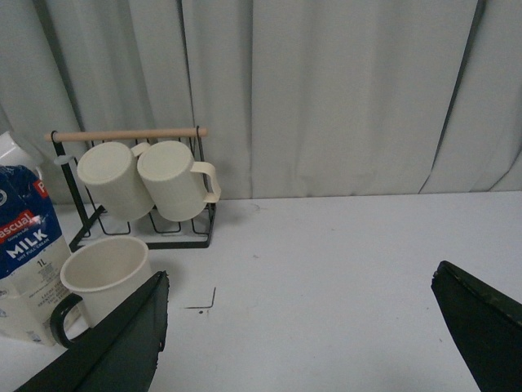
how far in front of the tool tip is the milk @ 28,261, along the approach
(Unit: centimetres)
17.2cm
Left/right offset of the milk @ 28,261 with respect to the end effector (centimetres)?
24.2cm to the left
